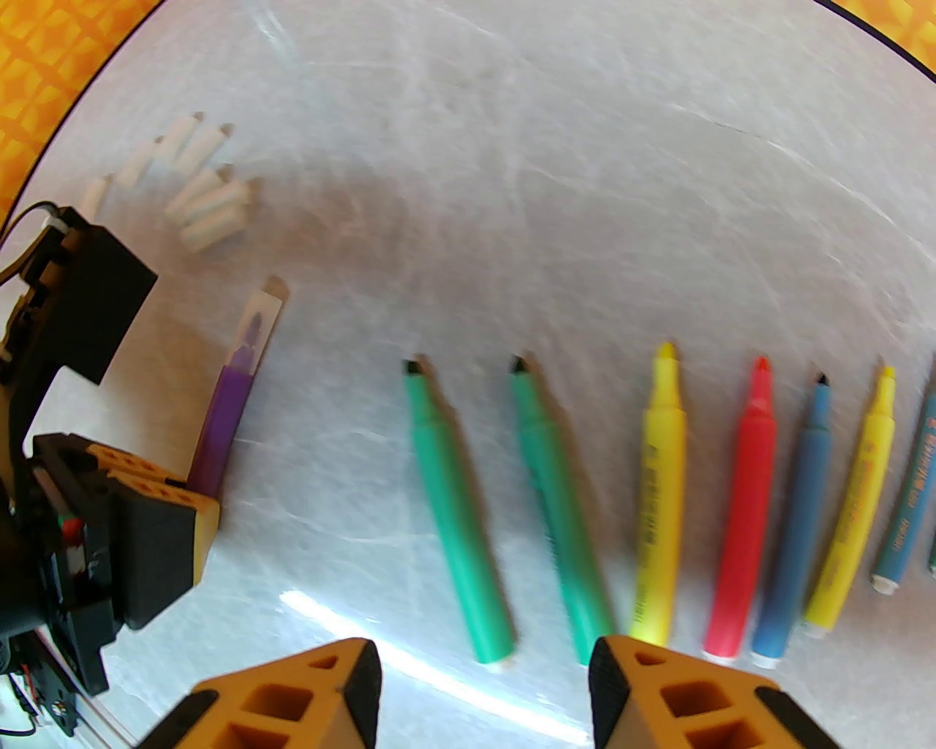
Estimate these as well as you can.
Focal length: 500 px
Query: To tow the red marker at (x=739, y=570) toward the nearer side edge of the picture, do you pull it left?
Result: No
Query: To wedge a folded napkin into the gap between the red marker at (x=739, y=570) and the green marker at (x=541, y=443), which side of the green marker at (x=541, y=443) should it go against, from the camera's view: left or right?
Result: Right
